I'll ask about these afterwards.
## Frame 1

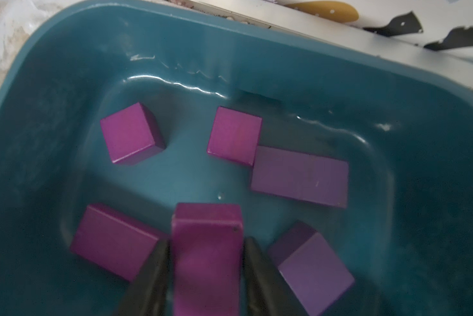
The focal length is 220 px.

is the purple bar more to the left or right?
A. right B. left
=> A
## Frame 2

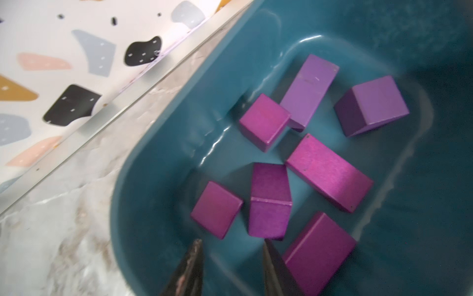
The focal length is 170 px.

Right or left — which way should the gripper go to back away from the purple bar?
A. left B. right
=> A
